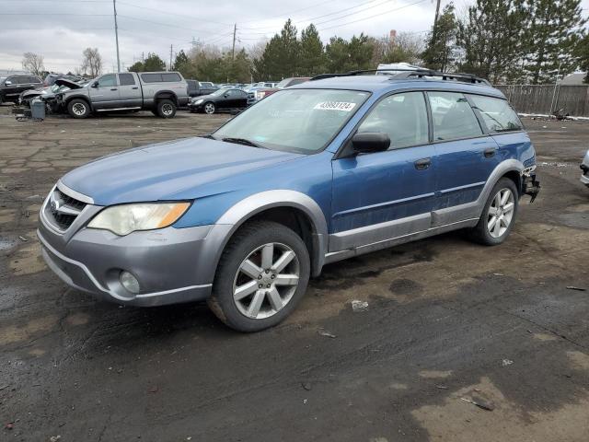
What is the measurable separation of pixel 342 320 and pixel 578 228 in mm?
4101

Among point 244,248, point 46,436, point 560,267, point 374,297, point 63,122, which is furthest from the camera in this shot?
point 63,122

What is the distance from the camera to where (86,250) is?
2869mm

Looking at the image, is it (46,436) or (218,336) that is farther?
(218,336)

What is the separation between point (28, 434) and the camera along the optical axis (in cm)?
237

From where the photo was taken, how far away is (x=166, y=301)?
2.91 m

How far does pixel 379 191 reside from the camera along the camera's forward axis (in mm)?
3799

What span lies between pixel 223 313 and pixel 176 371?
453mm

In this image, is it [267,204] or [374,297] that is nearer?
[267,204]

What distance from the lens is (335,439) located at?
93.7 inches

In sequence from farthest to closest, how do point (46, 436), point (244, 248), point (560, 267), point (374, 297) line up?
point (560, 267)
point (374, 297)
point (244, 248)
point (46, 436)

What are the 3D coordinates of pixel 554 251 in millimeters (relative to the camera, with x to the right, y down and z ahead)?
(2737, 325, 5145)

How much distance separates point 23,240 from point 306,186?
11.3 ft

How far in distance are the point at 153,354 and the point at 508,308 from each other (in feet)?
8.71

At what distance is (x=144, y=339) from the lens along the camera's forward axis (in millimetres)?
3229

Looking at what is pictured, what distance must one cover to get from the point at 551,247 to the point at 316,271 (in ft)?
10.2

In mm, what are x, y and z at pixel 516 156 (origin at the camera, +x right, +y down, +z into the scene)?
(2332, -681, 5129)

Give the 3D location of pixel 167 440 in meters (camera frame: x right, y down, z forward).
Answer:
(-0.61, 1.06, 2.35)

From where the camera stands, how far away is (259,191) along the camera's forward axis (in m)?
3.14

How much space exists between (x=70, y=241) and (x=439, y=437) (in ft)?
7.66

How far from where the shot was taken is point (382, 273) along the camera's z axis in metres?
4.43

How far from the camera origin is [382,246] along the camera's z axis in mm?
4023

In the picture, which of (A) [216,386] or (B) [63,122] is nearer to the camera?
(A) [216,386]
